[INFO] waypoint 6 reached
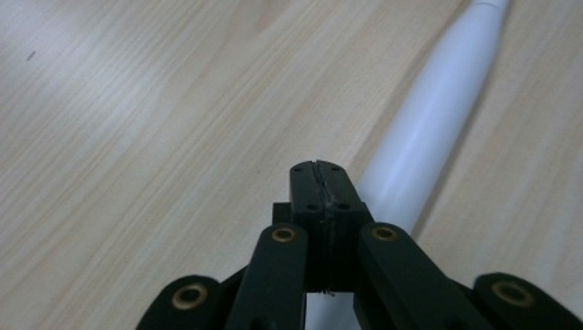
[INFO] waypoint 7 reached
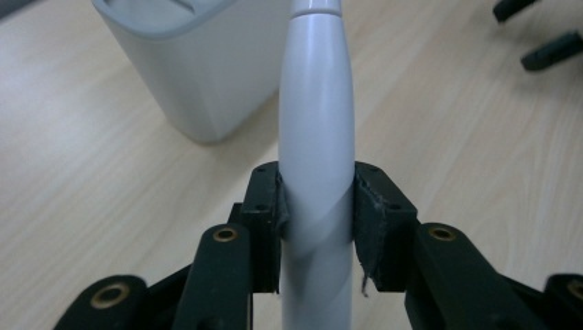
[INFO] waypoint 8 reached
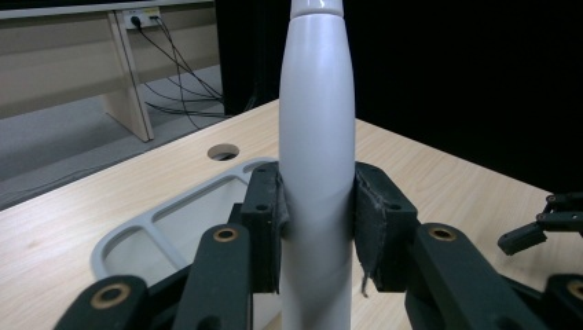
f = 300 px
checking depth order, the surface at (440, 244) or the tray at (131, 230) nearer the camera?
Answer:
the surface at (440, 244)
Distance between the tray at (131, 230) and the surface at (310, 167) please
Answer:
15.6 centimeters
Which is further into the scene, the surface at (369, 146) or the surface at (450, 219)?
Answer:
the surface at (369, 146)
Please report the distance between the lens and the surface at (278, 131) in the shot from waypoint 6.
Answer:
14.9 centimeters
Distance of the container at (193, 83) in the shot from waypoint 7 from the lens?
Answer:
19.1 centimeters
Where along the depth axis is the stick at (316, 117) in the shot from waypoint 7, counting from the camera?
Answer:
8.5 centimeters
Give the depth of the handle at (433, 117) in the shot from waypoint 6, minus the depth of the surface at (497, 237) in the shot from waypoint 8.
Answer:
-22.8 centimeters
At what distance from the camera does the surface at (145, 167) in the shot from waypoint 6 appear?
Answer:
15.9 centimeters
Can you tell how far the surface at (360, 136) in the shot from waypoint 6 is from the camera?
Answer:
13.8 centimeters
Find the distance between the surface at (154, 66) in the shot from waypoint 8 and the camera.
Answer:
143.4 centimeters
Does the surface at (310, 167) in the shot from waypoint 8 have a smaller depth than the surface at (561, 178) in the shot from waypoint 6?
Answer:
yes
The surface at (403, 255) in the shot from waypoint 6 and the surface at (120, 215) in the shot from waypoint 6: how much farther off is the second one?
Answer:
8.7 centimeters
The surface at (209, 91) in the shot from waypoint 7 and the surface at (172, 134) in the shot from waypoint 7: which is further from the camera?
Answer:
the surface at (172, 134) in the shot from waypoint 7
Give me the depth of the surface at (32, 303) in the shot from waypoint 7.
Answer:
19.3 centimeters
